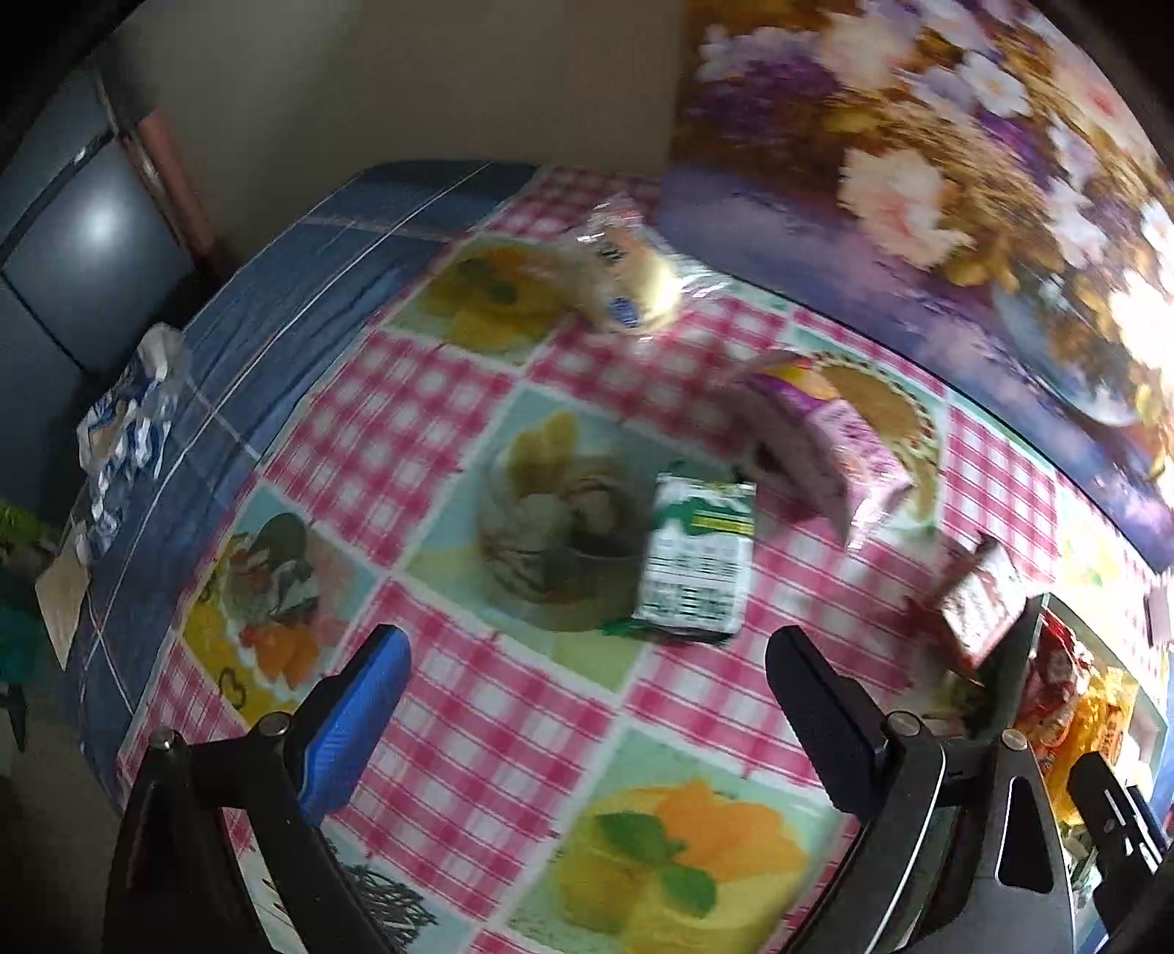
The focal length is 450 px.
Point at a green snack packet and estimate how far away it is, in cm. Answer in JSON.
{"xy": [694, 558], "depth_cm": 17.0}
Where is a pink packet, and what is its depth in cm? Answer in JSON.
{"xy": [830, 448], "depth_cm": 17.3}
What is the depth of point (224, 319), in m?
0.310
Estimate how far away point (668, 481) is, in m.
0.181
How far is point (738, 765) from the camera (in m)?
0.157
